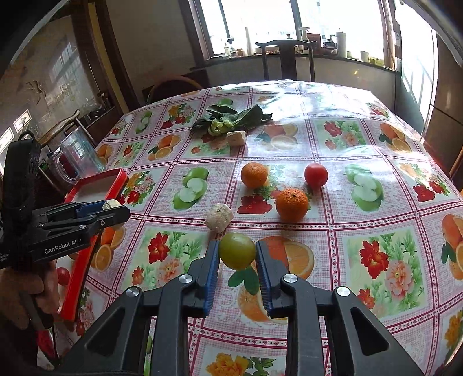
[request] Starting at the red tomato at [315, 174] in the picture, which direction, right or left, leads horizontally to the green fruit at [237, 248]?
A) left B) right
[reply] A
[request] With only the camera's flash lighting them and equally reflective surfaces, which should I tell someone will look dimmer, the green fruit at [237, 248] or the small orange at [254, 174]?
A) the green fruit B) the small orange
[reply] B
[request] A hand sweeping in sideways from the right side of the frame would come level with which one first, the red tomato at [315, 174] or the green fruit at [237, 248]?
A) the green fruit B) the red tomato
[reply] B
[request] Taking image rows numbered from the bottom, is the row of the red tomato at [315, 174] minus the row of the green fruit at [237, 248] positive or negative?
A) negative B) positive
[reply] B
